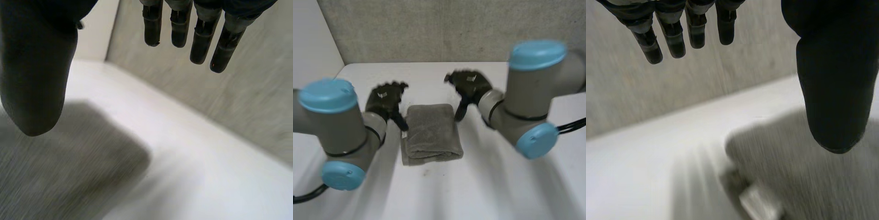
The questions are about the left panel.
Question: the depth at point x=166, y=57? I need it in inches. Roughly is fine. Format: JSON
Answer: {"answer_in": 28}

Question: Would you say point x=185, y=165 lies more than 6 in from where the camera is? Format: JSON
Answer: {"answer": true}

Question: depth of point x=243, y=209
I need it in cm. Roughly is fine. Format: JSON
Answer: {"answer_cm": 32}

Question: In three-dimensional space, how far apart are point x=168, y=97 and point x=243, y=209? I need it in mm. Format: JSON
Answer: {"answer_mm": 457}

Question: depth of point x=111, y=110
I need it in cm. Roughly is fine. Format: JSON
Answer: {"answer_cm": 50}

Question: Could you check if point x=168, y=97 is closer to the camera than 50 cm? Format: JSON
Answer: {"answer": false}

